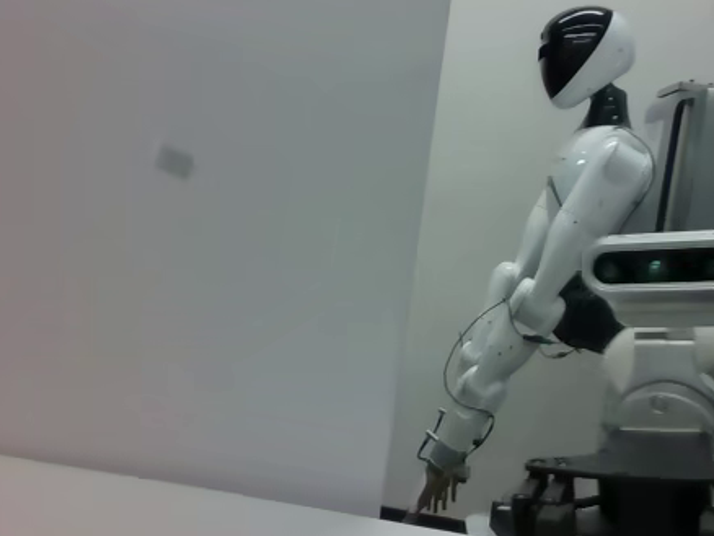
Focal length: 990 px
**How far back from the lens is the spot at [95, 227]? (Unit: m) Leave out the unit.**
0.82

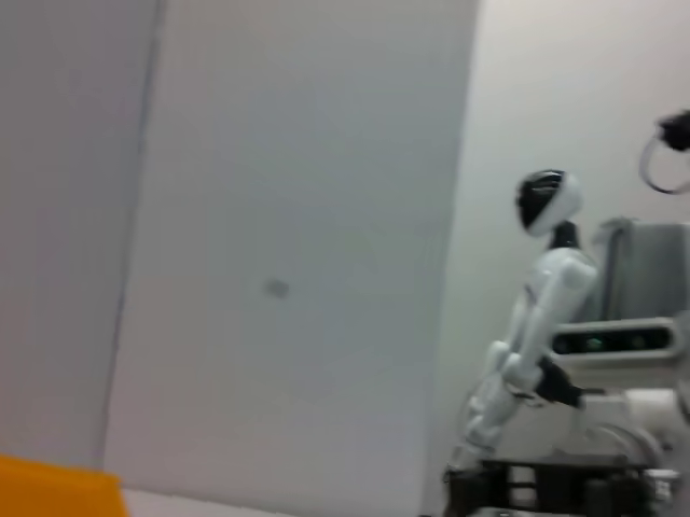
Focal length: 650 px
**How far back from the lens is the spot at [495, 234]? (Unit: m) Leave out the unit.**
2.51

